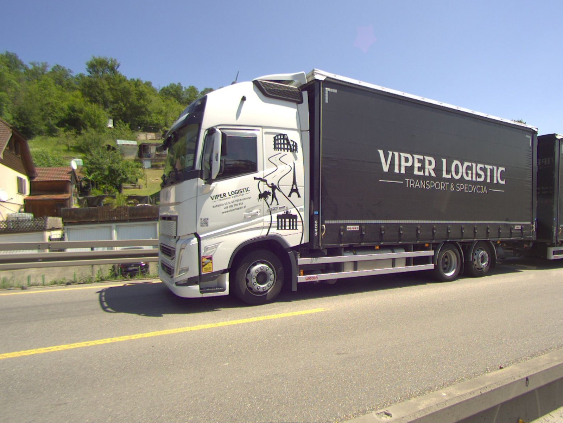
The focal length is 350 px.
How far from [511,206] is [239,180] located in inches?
307

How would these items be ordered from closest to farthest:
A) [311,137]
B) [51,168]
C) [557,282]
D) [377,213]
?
[311,137], [377,213], [557,282], [51,168]

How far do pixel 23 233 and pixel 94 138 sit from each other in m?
27.2

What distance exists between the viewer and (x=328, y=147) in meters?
6.60

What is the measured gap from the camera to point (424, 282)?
303 inches

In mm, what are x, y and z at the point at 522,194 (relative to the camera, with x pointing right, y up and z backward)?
(6851, 475, -9626)

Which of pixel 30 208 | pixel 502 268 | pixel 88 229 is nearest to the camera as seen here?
pixel 502 268

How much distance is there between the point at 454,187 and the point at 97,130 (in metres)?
59.9

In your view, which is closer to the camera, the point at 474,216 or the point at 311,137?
the point at 311,137

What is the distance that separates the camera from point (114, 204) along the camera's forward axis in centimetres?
2521

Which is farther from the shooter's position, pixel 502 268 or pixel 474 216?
pixel 502 268

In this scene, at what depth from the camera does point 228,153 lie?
798 centimetres

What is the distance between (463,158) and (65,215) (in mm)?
24759

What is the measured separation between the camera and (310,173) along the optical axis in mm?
6322

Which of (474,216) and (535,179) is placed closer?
(474,216)

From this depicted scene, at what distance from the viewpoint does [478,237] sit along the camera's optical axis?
8698 millimetres

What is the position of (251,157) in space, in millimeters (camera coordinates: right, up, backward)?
(-499, 878, -5854)

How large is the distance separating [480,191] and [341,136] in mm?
4422

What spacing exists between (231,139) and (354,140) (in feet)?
7.98

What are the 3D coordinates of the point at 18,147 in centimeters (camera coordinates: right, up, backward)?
(-2202, 517, -2981)

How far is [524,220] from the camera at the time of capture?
973cm

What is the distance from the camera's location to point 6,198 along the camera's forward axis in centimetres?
2623

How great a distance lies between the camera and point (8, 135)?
90.2 feet
